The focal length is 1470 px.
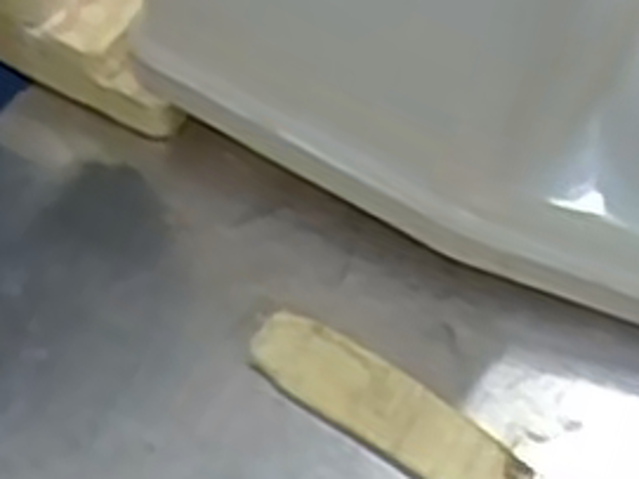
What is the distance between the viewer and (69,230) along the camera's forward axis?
386 mm

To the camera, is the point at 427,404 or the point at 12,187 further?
the point at 12,187

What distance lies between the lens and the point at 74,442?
34.6 centimetres

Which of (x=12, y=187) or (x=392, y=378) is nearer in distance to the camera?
(x=392, y=378)

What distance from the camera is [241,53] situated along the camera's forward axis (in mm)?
370

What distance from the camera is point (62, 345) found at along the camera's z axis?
363mm

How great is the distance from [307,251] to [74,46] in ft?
0.280

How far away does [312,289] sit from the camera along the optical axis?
37.4 centimetres

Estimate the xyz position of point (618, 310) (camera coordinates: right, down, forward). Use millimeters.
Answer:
(72, 17, 365)

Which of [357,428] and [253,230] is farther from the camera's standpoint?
[253,230]

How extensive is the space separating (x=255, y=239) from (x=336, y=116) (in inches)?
1.62

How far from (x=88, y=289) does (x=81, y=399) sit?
0.110 feet

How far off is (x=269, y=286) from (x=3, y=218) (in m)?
0.075

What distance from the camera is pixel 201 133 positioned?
0.399 metres

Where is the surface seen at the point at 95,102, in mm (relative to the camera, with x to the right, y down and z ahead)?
(-62, -38, 405)

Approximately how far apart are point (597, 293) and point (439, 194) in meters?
0.045

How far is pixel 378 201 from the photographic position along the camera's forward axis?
37.5 cm

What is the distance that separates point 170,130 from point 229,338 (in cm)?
6.7

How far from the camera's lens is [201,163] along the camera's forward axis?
40.7cm

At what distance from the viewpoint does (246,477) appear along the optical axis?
0.342m

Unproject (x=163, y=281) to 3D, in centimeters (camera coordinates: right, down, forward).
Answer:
(-4.0, 1.1, 37.9)
